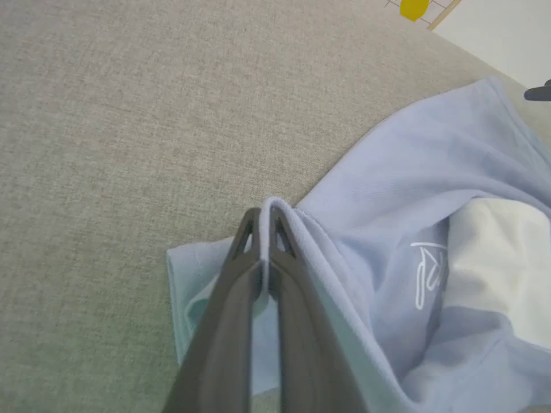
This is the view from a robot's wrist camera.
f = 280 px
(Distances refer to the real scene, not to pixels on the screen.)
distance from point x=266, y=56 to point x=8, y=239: 16.8 centimeters
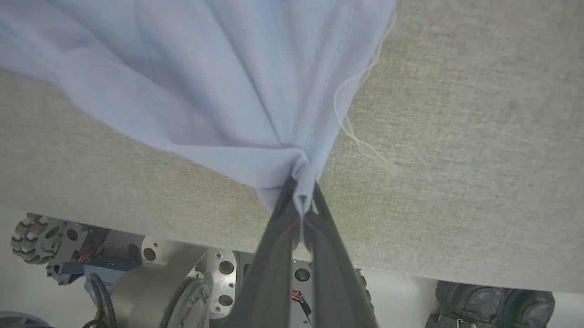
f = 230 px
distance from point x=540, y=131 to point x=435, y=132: 4.7 centimeters
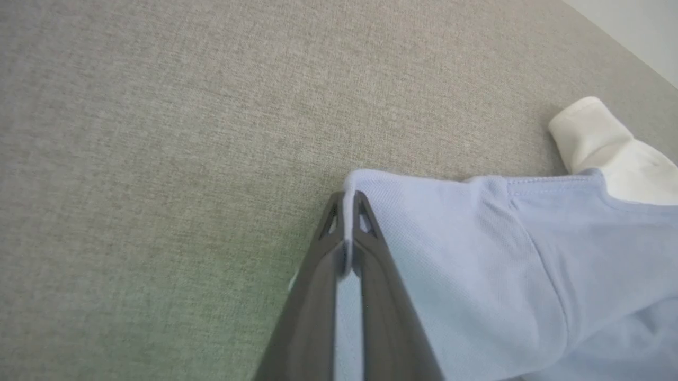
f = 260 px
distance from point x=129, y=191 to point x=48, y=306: 4.8 centimeters
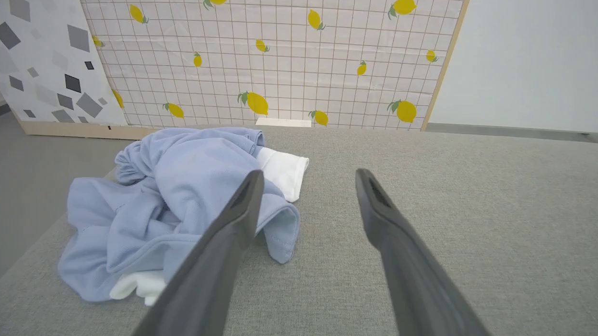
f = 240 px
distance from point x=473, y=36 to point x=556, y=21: 32.0 centimeters
